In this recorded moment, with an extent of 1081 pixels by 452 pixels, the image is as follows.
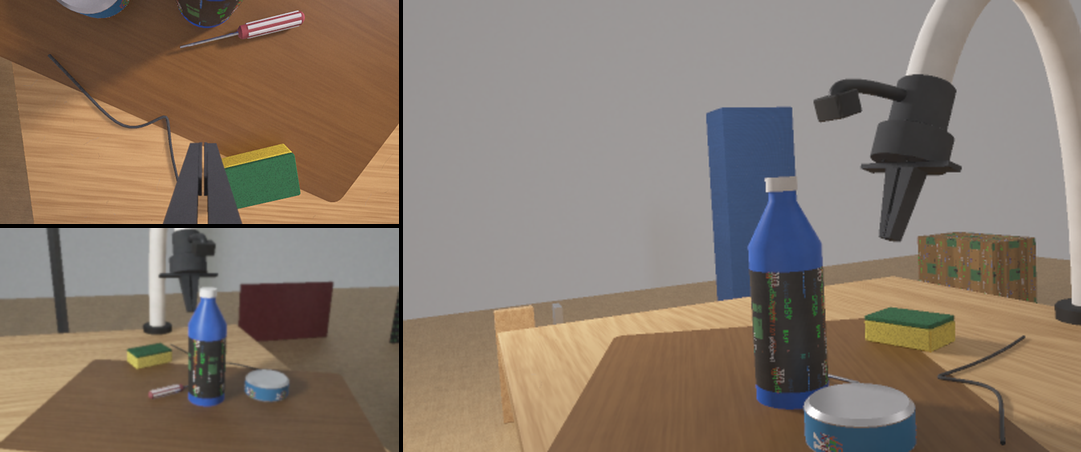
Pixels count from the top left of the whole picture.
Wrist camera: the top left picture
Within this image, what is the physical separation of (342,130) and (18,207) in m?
1.448

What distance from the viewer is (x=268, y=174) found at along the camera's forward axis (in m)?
0.259

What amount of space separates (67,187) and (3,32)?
211mm

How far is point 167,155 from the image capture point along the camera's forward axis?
0.288 meters

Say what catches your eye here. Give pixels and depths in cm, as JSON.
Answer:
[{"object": "screwdriver", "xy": [261, 27], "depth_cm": 23.2}, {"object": "sponge", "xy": [262, 175], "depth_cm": 26.0}]

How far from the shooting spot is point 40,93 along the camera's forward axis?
0.868 feet

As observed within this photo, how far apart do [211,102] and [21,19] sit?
9.41 inches

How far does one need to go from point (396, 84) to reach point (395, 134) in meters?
0.068

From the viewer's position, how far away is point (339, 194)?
306 mm

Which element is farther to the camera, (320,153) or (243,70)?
(320,153)

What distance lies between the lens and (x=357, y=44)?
252 millimetres

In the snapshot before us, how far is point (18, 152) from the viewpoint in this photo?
39.46 inches

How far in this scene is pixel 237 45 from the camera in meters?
0.251

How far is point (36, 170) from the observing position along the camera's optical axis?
0.959 feet

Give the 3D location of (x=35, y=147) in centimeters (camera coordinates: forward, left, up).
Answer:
(28.3, 22.0, -4.8)

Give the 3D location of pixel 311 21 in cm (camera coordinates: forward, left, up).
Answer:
(24.5, -13.0, 10.6)

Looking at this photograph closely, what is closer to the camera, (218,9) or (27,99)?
(218,9)

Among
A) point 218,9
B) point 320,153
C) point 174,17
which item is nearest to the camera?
point 218,9
